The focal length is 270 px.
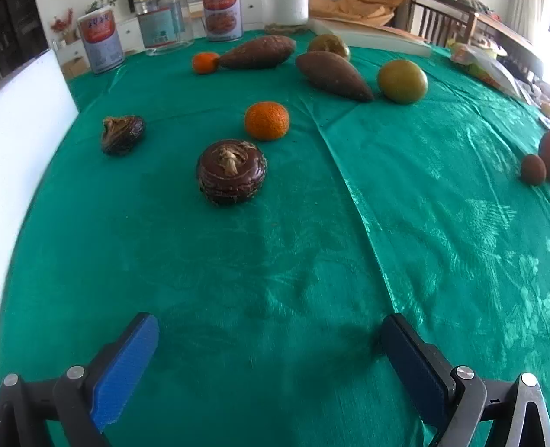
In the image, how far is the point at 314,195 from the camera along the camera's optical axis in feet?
0.52

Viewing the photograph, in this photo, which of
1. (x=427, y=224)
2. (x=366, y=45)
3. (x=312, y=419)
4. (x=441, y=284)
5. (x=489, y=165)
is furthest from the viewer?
(x=366, y=45)

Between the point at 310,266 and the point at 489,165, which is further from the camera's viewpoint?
the point at 489,165

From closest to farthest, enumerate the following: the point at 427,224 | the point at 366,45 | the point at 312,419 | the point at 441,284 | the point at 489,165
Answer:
the point at 312,419
the point at 441,284
the point at 427,224
the point at 489,165
the point at 366,45

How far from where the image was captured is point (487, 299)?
11.5 cm

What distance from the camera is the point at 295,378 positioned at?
0.10m

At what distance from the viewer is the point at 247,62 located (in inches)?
10.42

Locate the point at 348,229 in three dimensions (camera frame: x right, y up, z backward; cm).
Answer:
(4.0, -0.3, -14.4)

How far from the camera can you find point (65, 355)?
97mm

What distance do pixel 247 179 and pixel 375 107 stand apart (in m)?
0.17

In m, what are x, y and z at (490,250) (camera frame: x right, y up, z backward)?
(0.143, -0.015, -0.134)

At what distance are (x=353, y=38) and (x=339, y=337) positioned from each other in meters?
0.44

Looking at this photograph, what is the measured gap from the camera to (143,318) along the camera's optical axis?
100 mm

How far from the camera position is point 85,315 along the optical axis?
112 millimetres

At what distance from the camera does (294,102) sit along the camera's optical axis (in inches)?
8.92

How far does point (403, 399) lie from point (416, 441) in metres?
0.02

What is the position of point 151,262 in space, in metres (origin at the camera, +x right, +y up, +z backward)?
(-0.066, -0.020, -0.132)

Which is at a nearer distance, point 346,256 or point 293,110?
point 346,256

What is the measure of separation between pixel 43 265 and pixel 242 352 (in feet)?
0.48

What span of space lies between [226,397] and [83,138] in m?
0.27

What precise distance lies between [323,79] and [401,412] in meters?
0.26

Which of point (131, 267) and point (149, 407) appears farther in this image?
point (131, 267)

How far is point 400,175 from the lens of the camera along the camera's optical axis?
17.1cm
